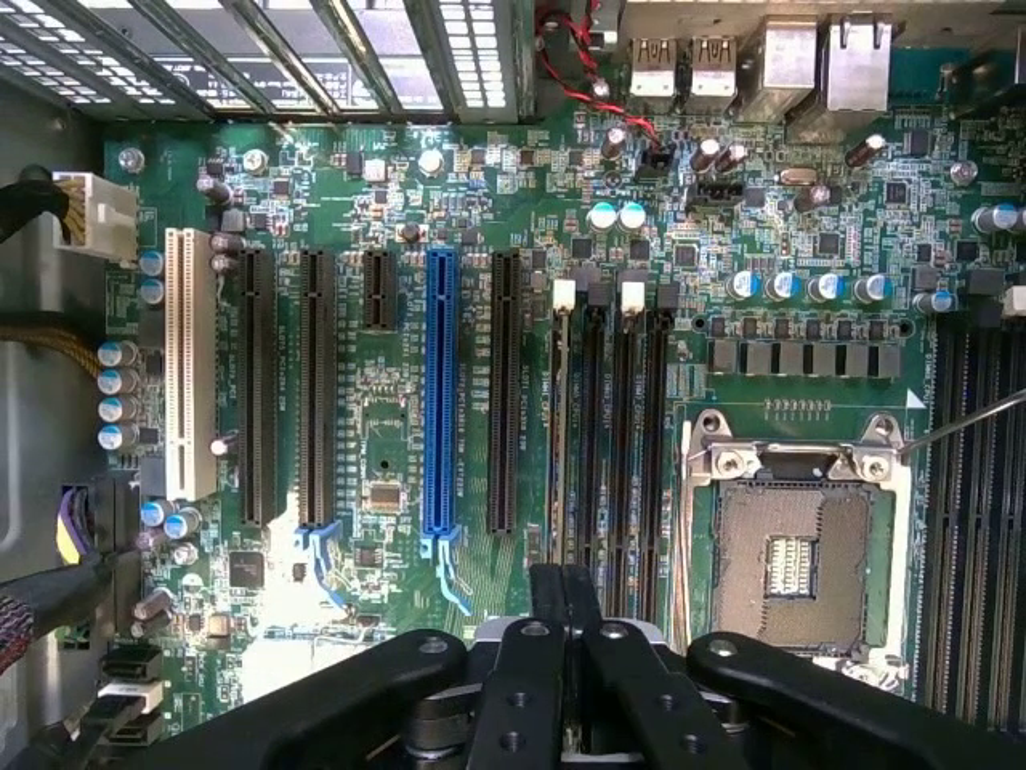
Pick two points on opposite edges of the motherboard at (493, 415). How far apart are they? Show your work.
Real size ≈ 26.6 cm
Edges: (133, 429), (932, 398)
Size in pixels = √((932 - 133)² + (429 - 398)²) = 800 px
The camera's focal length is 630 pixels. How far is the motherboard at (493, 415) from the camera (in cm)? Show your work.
Distance = focal length × real size / size in pixels = 630 × 26.6 / 800 = 20.9 cm
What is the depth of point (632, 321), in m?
0.197
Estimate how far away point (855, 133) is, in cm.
19.9
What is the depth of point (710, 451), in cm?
20.3
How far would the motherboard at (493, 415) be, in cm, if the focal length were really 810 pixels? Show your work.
Distance = focal length × real size / size in pixels = 810 × 26.6 / 800 = 26.9 cm
